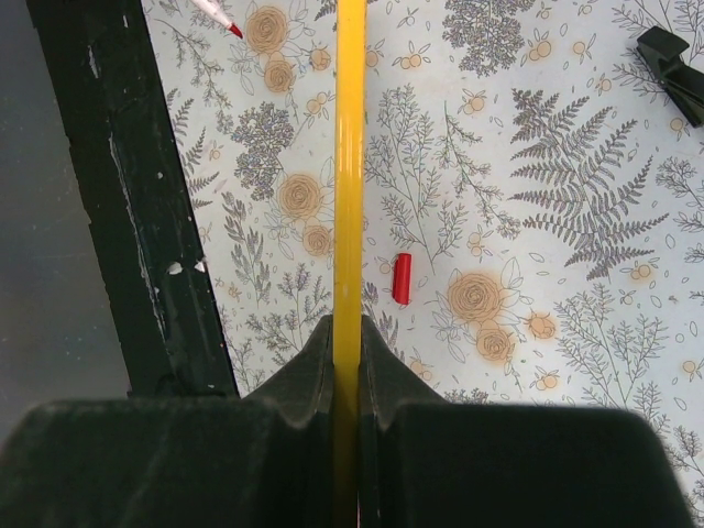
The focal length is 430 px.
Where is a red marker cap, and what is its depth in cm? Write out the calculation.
Pixel: (402, 270)
Opposite edges: (400, 302), (403, 253)
Size in the image = sqrt((403 - 400)**2 + (302 - 253)**2) = 49 px
Physical size ~ 4.1 cm
Depth = focal length * physical size / size in the image = 430 * 4.1 / 49 = 36.0 cm
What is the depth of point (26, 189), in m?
0.457
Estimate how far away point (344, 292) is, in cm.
9.8
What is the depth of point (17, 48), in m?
0.441
